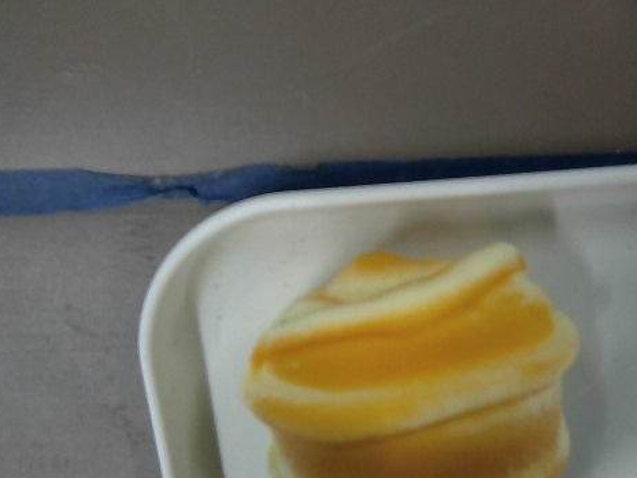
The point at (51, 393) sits 15.7 cm from the camera.
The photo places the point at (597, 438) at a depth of 14.7 cm.
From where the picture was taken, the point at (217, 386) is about 15.0 cm away.
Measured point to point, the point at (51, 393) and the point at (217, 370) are 4.2 cm apart.
